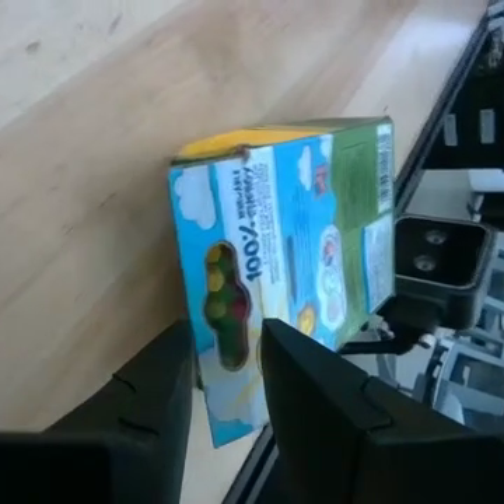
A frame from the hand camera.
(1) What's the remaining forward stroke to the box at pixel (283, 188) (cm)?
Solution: 2.4
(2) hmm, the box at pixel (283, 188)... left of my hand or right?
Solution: right
